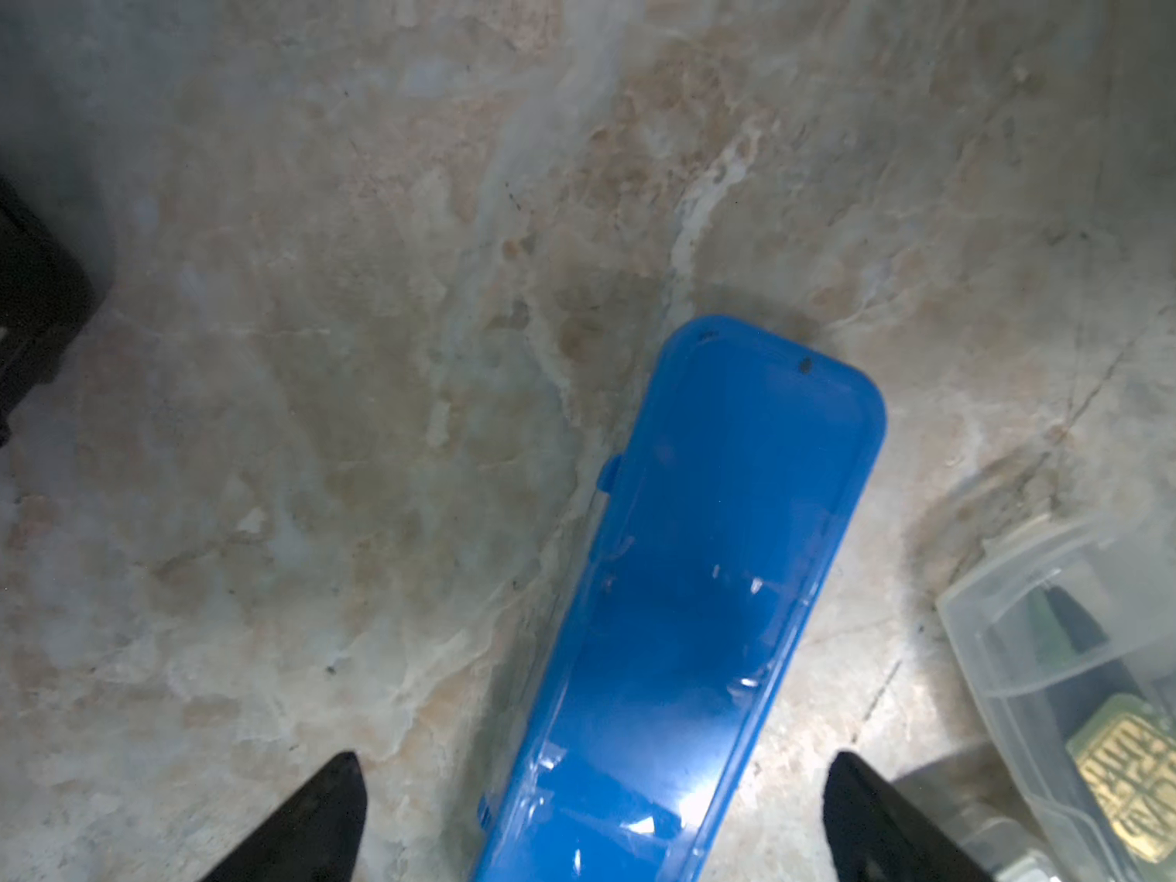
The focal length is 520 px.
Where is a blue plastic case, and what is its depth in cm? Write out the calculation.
Pixel: (735, 485)
Opposite edges: (568, 610), (773, 697)
Size in pixels = sqrt((773 - 568)^2 + (697 - 610)^2) = 223 px
Real size: about 5.2 cm
Distance from the camera = focal length * real size / size in pixels = 520 * 5.2 / 223 = 12.1 cm
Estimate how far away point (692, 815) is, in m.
0.128
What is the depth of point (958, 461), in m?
0.125
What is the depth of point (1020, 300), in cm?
12.1
